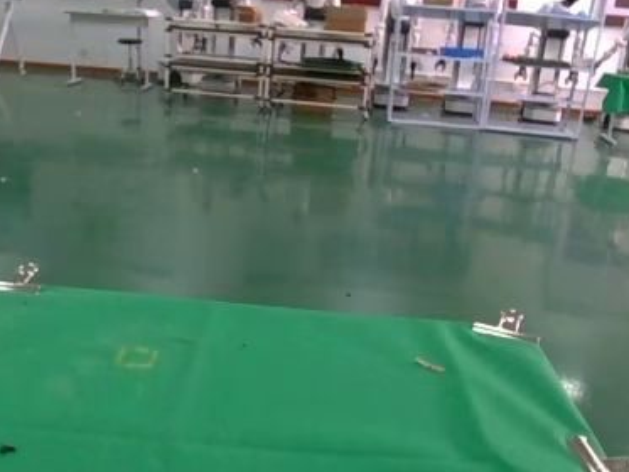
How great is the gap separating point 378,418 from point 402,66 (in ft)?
17.62

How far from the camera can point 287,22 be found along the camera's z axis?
5.63 m

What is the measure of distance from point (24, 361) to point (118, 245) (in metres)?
2.18

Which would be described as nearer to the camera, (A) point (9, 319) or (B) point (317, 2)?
(A) point (9, 319)

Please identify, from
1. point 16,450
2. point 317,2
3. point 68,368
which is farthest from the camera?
point 317,2

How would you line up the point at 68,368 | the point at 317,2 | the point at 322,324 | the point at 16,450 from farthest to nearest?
1. the point at 317,2
2. the point at 322,324
3. the point at 68,368
4. the point at 16,450

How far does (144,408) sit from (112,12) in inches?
237.94

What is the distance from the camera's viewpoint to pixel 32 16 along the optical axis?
5947 mm

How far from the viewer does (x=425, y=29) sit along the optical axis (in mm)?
5604

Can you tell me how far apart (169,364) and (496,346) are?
362mm

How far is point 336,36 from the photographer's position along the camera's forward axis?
215.93 inches

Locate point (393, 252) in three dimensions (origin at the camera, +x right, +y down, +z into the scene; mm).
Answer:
(341, 69, 2887)

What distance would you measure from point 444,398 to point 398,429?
0.07 meters

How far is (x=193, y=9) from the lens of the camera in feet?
19.17

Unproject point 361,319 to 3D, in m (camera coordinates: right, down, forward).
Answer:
(0.055, 0.099, 0.790)

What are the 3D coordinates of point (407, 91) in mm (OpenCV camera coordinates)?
(790, -1236, 5696)

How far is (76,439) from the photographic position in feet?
1.70

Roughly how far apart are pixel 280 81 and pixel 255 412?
5.43 meters

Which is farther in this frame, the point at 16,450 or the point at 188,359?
the point at 188,359

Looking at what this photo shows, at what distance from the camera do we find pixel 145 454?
511 mm

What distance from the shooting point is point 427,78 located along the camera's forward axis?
5.74 m

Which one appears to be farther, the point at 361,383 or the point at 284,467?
the point at 361,383

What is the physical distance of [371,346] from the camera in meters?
0.72
